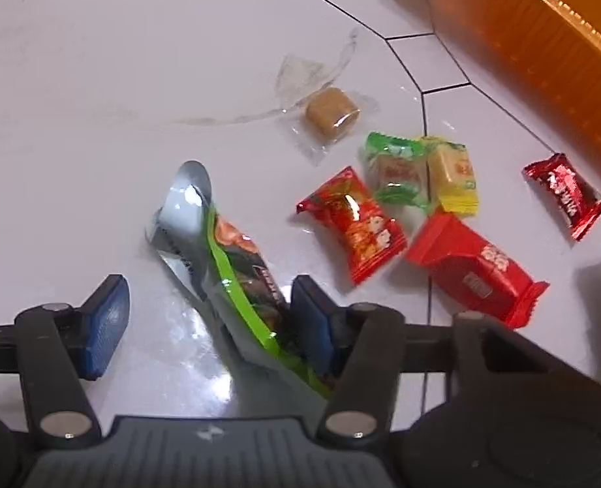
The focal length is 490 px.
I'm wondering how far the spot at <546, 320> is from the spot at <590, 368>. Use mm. 45 mm
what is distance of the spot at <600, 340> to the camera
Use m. 0.244 m
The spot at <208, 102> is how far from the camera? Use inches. 9.2 in
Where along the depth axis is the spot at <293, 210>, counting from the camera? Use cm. 22.2 cm
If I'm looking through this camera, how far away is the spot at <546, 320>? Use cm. 23.8 cm
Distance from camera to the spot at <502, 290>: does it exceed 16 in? no
